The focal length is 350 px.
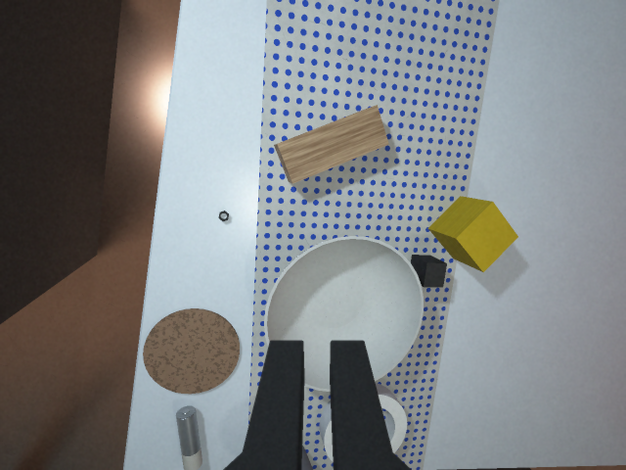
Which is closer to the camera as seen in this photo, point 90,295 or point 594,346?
point 594,346

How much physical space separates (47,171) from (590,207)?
3.210ft

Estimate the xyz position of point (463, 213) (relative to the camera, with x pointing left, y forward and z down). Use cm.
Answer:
(-16.7, 38.7, -2.3)

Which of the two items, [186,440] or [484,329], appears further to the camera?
[484,329]

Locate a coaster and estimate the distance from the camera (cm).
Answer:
(191,351), 38.0 cm

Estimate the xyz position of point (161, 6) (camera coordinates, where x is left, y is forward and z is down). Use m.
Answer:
(0.444, 1.023, -0.671)

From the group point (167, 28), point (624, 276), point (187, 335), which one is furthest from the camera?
point (167, 28)

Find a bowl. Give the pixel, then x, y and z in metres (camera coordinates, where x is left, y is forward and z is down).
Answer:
[346, 304], at (-0.040, 0.410, 0.081)

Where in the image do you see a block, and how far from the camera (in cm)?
(332, 144), 34.2 cm

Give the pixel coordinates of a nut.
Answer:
[221,212]

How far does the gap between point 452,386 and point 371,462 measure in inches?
18.94

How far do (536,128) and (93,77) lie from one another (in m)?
0.995

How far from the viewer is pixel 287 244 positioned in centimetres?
38.2

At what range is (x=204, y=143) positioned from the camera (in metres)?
0.343

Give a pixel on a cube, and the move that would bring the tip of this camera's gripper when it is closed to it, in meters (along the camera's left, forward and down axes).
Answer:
(473, 232), offset (-0.169, 0.275, -0.036)

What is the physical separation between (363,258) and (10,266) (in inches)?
26.96

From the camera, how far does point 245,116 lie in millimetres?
346

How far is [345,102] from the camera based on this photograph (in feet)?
1.194

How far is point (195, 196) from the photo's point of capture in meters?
0.351

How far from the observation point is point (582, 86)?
0.423 metres

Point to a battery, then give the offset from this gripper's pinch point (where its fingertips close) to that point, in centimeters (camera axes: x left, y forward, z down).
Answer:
(189, 438), offset (13.7, 29.0, 19.0)

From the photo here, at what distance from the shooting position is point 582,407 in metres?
0.545

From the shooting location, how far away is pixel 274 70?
34.2 cm
